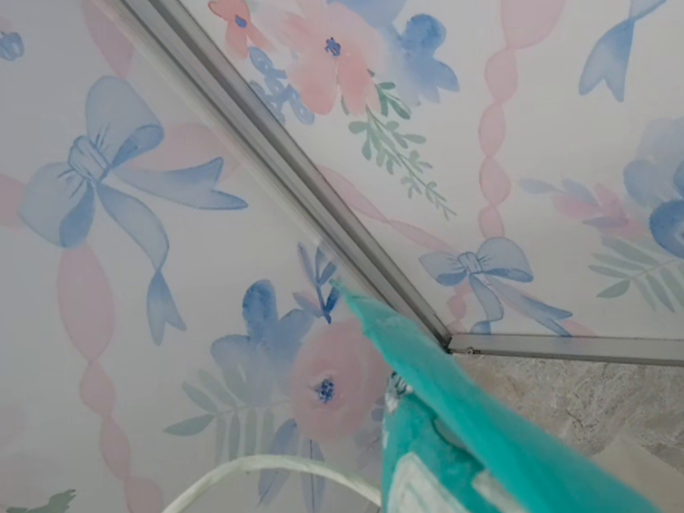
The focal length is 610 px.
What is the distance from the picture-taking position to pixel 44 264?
54.3 cm

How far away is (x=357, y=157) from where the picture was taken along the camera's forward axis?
0.62 metres

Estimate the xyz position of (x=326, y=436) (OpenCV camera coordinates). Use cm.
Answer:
(-1.5, 19.1, 68.5)

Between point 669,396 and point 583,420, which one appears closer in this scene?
point 669,396

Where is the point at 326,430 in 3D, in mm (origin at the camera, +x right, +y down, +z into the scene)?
(-15, 186, 686)

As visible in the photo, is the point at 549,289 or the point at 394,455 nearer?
the point at 394,455

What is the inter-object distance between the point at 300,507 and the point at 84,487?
0.22m

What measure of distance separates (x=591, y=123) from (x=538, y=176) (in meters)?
0.07

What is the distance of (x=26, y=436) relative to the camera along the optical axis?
516 millimetres

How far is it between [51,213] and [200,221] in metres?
0.12

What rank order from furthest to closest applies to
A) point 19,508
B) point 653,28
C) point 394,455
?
point 19,508
point 653,28
point 394,455

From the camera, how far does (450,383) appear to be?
0.09m

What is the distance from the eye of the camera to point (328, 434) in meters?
0.69

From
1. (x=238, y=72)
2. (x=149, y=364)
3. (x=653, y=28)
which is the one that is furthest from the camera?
(x=238, y=72)

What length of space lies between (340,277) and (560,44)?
0.37 m

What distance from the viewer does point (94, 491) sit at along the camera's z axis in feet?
1.77

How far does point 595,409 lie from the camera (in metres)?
0.53

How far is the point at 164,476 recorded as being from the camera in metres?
0.57

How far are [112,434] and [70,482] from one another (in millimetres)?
46

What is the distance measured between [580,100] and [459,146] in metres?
0.12

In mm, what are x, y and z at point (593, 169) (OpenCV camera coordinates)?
(197, -63, 465)

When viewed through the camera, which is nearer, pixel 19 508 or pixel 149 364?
pixel 19 508

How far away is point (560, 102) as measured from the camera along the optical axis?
44.2 centimetres
